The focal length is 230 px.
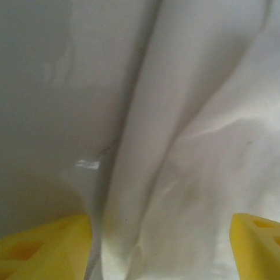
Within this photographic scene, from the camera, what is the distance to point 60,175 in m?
0.086

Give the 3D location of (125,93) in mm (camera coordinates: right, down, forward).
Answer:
(-5, -17, 84)

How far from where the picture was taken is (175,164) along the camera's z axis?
105 millimetres

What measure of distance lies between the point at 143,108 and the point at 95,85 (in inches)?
0.81

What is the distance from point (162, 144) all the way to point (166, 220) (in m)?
0.039

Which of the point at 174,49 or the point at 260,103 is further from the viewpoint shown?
the point at 260,103

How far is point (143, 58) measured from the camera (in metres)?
0.082

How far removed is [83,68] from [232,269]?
0.130m

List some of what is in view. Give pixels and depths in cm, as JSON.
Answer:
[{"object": "t-shirt", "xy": [203, 152], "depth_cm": 10.7}]

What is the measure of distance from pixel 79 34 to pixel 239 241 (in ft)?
0.293

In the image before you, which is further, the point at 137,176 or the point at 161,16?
the point at 137,176

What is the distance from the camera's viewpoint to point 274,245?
0.205ft

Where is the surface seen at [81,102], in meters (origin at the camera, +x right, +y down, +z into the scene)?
(-0.019, -0.013, 0.079)

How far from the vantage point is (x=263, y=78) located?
104 mm

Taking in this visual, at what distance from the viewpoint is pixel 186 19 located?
0.082 meters

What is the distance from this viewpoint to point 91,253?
0.106m

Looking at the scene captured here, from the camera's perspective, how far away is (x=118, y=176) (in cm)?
9.6

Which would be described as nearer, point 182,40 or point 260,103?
point 182,40
